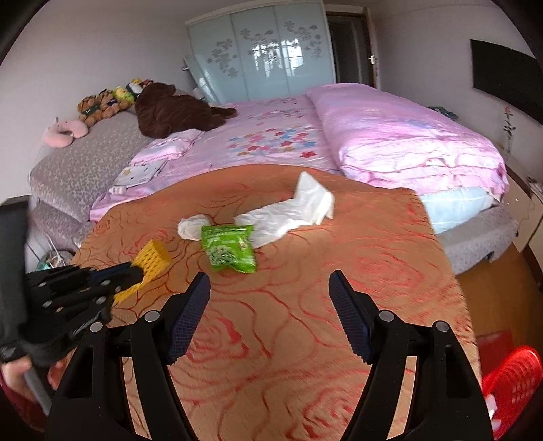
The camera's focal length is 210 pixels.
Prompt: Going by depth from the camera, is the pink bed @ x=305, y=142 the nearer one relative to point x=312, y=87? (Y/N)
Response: Y.

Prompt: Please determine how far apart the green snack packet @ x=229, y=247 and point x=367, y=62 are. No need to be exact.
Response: 3961 millimetres.

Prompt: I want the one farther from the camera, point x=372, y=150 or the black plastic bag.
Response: Black plastic bag not found.

